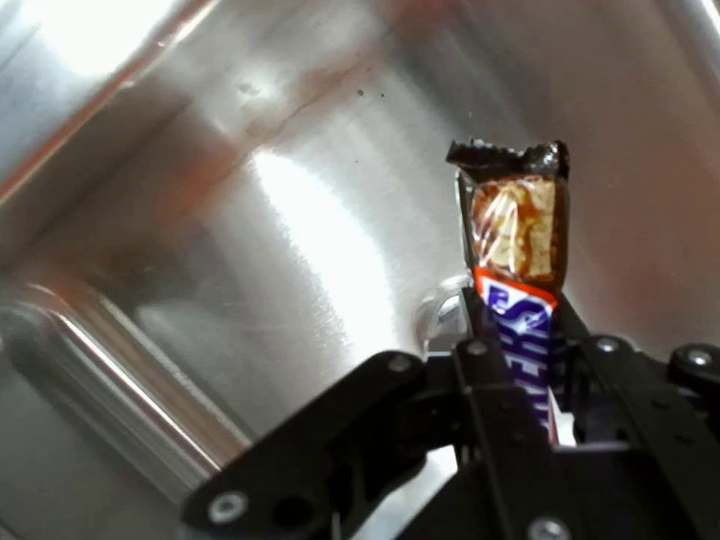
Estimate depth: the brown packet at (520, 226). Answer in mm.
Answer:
It's roughly 145 millimetres from the lens.
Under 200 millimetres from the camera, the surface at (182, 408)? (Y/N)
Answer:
N
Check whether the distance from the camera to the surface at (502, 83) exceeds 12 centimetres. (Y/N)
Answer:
Y
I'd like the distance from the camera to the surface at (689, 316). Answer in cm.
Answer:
27.7 centimetres or so.
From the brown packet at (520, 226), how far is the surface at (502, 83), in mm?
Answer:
Estimated: 134 millimetres.
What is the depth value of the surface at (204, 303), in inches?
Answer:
It's 13.1 inches away.
